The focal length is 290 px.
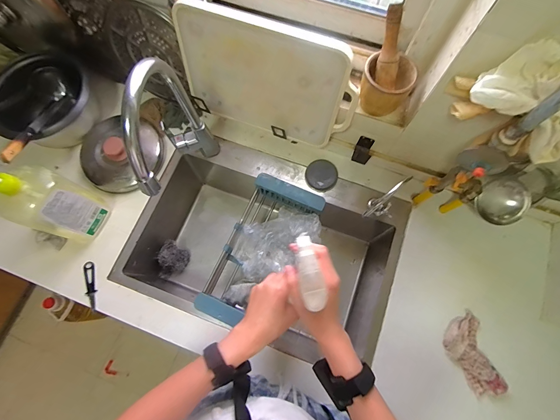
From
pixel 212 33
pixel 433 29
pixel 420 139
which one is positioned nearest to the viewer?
pixel 433 29

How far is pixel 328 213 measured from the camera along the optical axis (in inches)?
47.51

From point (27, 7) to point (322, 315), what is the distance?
98.6 centimetres

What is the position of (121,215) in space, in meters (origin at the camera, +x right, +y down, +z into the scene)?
(-0.409, 0.015, 0.754)

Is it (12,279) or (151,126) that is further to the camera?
(12,279)

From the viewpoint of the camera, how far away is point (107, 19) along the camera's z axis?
26.26 inches

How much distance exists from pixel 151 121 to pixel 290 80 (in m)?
0.442

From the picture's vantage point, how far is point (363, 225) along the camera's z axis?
1.130m

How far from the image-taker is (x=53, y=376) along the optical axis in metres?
1.412

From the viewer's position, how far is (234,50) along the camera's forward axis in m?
0.605

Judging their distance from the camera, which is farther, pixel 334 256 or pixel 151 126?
pixel 334 256

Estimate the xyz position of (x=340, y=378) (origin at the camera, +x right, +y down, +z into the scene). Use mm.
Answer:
(82, 230, 400)

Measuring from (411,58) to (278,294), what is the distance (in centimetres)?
53.4

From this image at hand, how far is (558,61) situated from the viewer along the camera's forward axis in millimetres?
378

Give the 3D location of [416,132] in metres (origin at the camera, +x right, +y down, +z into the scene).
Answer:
(0.305, -0.175, 0.656)

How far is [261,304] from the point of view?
1.533 ft

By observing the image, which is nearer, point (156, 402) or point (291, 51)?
point (156, 402)

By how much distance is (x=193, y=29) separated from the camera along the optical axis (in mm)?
596

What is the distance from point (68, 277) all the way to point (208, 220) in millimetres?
403

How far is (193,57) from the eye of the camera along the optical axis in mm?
660

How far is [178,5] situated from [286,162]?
1.357ft

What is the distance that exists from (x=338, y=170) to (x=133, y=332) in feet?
4.244

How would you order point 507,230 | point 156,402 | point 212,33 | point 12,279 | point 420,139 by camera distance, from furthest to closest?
point 12,279 → point 507,230 → point 420,139 → point 212,33 → point 156,402
